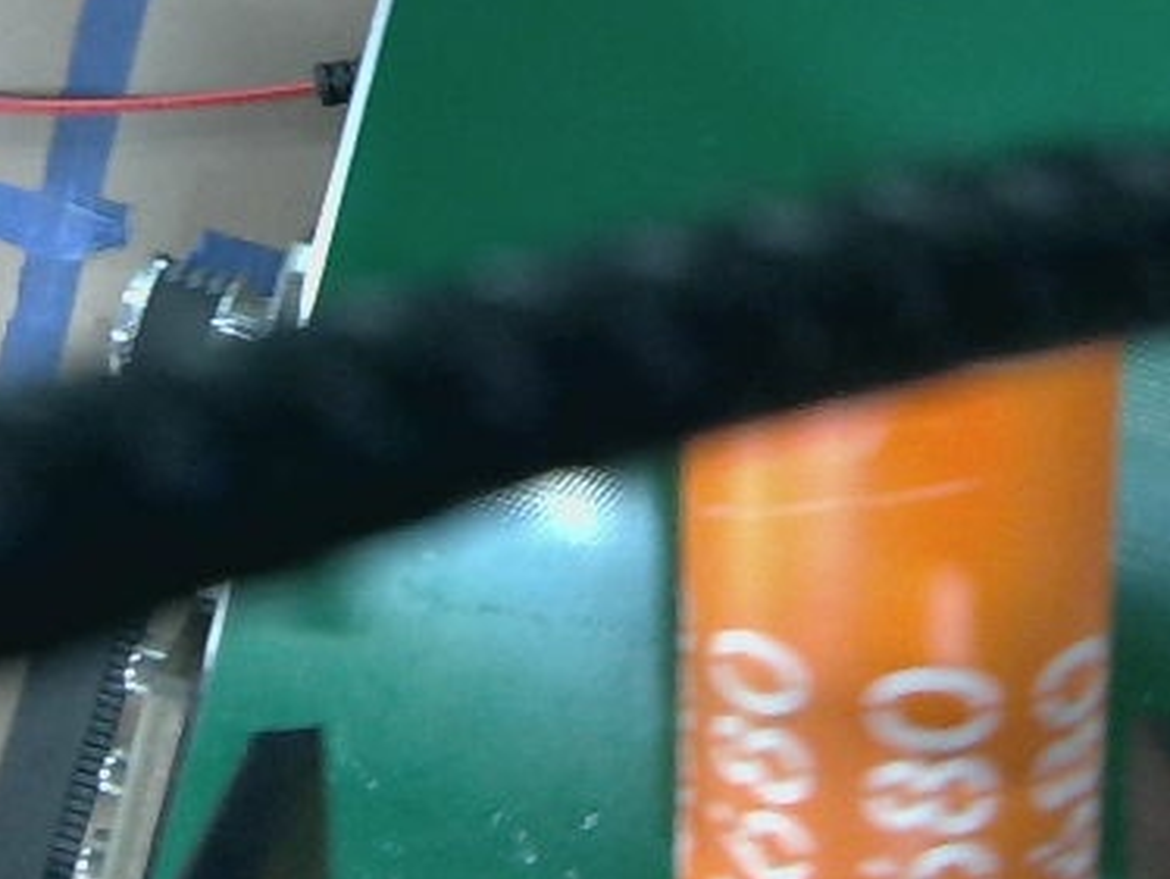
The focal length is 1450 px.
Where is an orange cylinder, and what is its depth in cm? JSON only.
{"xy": [899, 552], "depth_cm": 12.4}
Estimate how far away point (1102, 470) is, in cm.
14.0
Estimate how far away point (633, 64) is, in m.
0.17
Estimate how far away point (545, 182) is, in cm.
17.1
